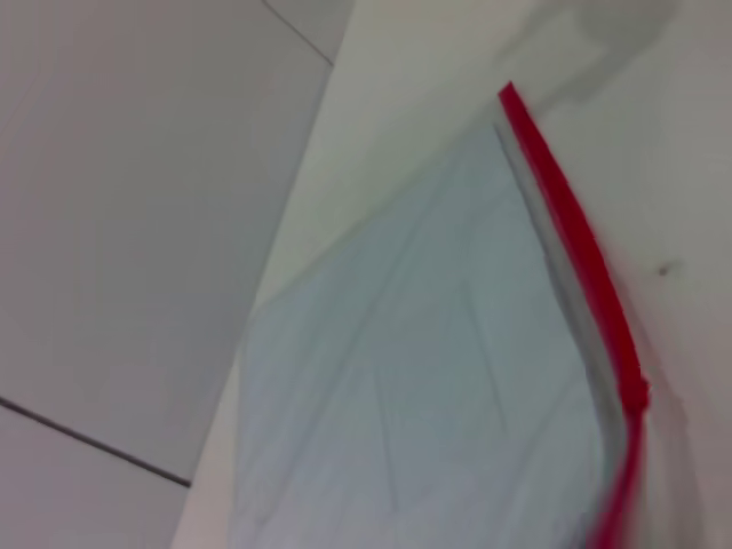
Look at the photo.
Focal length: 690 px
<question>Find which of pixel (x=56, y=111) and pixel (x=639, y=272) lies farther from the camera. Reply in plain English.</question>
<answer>Of the pair pixel (x=56, y=111) and pixel (x=639, y=272), the one farther out is pixel (x=56, y=111).</answer>
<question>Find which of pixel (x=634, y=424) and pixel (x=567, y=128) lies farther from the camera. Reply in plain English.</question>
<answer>Of the pair pixel (x=634, y=424) and pixel (x=567, y=128), the one farther out is pixel (x=567, y=128).</answer>
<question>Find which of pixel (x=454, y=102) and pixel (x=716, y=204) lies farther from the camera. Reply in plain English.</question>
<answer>Of the pair pixel (x=454, y=102) and pixel (x=716, y=204), the one farther out is pixel (x=454, y=102).</answer>
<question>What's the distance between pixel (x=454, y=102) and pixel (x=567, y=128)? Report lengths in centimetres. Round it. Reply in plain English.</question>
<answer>The 3D distance between pixel (x=454, y=102) and pixel (x=567, y=128) comes to 13 cm.</answer>
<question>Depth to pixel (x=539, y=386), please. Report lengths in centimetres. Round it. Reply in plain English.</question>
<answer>The distance from the camera to pixel (x=539, y=386) comes out to 26 cm.</answer>
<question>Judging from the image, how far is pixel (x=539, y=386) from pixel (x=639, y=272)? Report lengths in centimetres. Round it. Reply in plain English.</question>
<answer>Going straight from pixel (x=539, y=386) to pixel (x=639, y=272) covers 5 cm.</answer>
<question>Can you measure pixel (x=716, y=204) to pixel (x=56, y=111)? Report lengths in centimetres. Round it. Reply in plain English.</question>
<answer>The vector from pixel (x=716, y=204) to pixel (x=56, y=111) has a length of 42 cm.</answer>
